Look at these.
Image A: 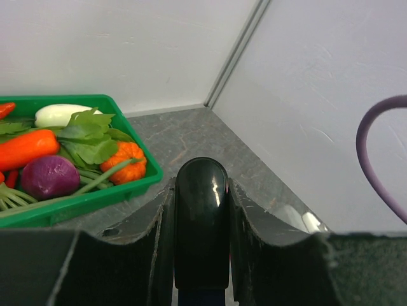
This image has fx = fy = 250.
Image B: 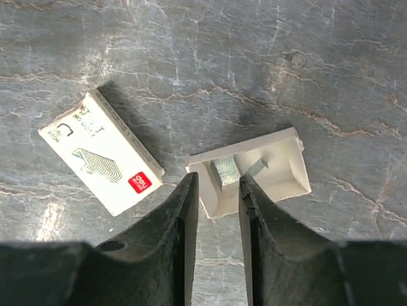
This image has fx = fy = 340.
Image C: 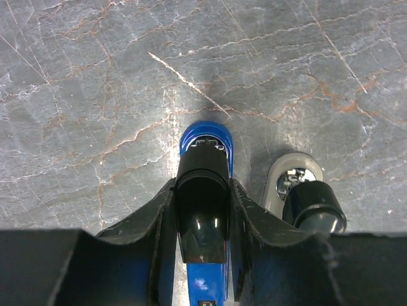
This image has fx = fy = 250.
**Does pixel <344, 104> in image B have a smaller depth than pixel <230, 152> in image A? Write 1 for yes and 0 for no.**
1

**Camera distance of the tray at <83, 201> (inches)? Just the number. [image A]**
14.0

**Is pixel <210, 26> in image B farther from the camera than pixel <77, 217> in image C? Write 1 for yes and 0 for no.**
0

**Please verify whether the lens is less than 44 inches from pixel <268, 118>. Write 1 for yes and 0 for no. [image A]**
1

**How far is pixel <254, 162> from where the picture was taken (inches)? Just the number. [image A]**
28.6

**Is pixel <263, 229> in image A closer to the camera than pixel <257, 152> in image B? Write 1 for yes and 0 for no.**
1

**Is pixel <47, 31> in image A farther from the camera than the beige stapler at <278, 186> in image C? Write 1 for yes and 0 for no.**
1

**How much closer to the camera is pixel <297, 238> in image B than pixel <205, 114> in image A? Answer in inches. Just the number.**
28.3

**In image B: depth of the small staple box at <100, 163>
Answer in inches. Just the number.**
6.1

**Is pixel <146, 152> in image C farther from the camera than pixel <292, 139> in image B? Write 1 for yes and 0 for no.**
1

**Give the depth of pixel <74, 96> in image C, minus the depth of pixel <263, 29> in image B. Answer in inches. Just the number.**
1.2

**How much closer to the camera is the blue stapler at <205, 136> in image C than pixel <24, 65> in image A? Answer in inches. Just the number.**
10.2

